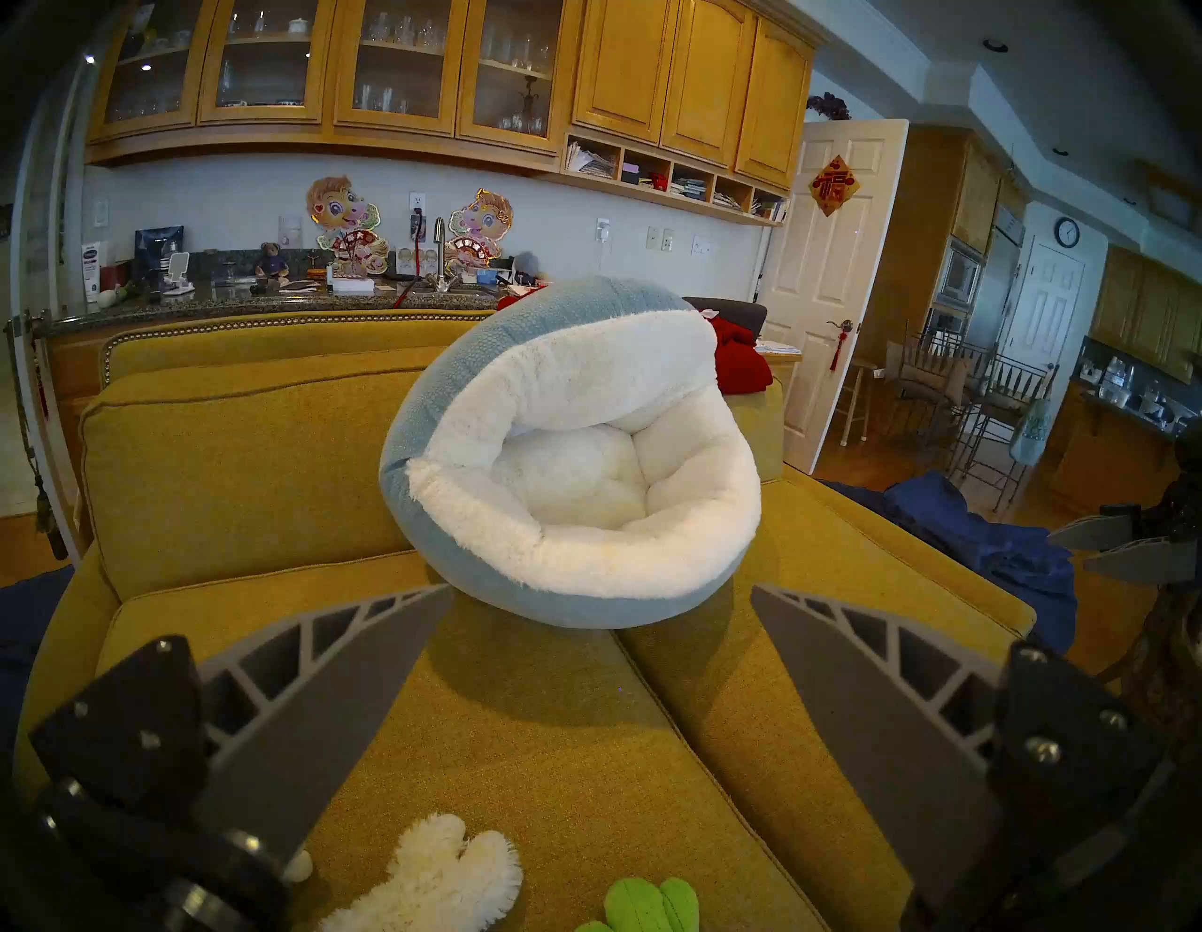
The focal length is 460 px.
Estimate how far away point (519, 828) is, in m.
0.315
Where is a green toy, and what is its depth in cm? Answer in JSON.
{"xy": [636, 904], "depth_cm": 25.3}
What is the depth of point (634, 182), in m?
1.894
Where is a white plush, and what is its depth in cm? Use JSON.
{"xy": [590, 464], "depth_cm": 63.9}
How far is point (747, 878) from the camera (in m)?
0.310
